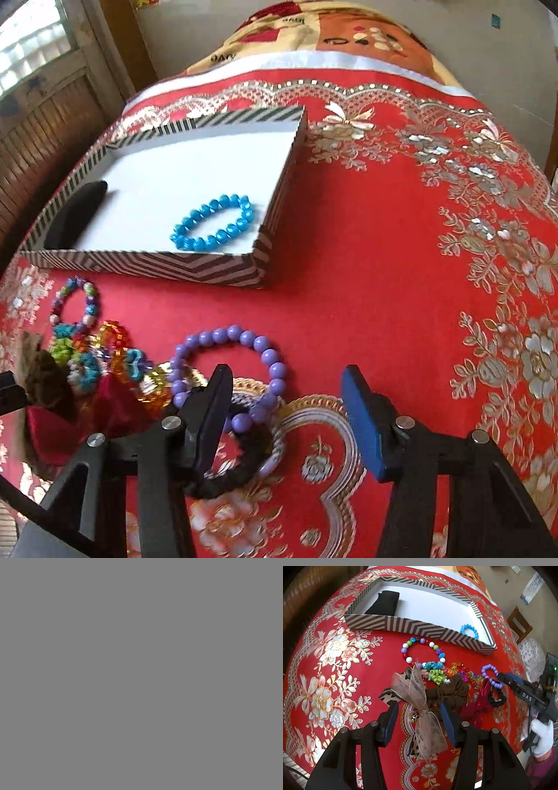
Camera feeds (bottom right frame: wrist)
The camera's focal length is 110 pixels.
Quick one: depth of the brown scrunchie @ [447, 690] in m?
~0.13 meters
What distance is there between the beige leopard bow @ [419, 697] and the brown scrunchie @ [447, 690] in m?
~0.04 meters
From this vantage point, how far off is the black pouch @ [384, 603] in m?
~0.16 meters
